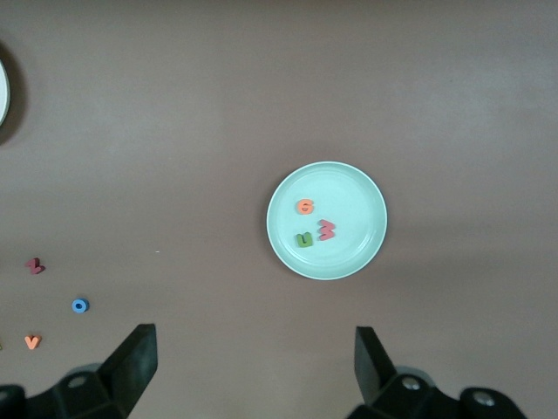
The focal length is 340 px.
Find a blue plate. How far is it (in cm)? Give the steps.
Location: (332, 192)
Edges: (267, 220), (386, 220)
Span in the image = 386 - 267 = 119 px
Real span ~ 19.8 cm
Distance from the camera = focal length * real span / span in the image = 340 * 19.8 / 119 = 56.6 cm
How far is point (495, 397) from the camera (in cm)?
9.4
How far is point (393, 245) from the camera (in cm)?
58.9
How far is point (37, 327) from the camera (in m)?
0.606
